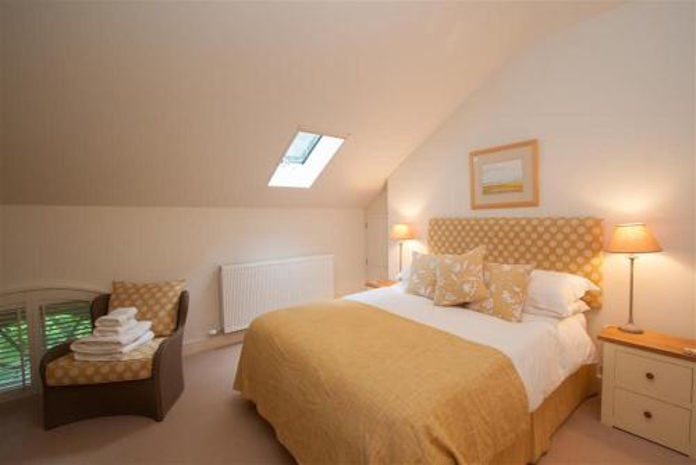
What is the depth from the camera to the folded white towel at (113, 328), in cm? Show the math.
Edges: (93, 328), (135, 325)
True size parallel to the image plane ~ 30.3 cm
Apparent size = sqrt((135 - 93)**2 + (328 - 325)**2) = 42 px
Focal length ~ 310 px
Distance = focal length * true size / apparent size = 310 * 30.3 / 42 = 223.6 cm
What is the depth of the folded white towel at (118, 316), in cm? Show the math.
Edges: (96, 319), (136, 315)
True size parallel to the image plane ~ 30.2 cm
Apparent size = sqrt((136 - 96)**2 + (319 - 315)**2) = 40 px
Distance = focal length * true size / apparent size = 310 * 30.2 / 40 = 234.1 cm
